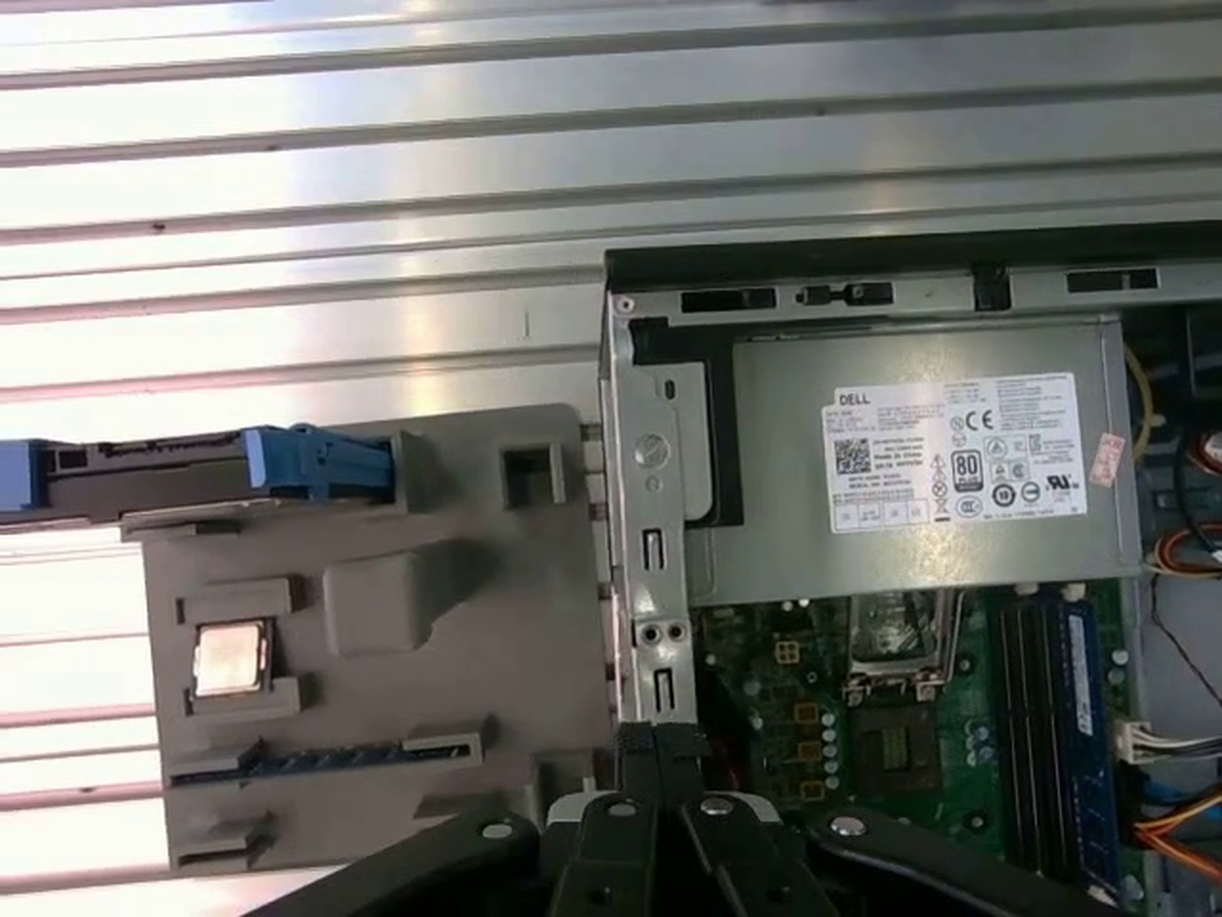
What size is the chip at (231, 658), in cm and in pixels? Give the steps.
Actual size ≈ 3.3 cm
Edge pixels: (231, 623), (231, 694)
Apparent size = 694 - 623 = 71 px
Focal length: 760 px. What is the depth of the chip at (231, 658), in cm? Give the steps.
Distance = focal length · actual size / apparent size = 760 · 3.3 / 71 = 35.3 cm
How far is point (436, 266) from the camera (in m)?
0.382
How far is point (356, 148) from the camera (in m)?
0.384
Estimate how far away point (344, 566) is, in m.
0.232
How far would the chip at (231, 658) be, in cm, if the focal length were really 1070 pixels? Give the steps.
Distance = focal length · actual size / apparent size = 1070 · 3.3 / 71 = 49.7 cm
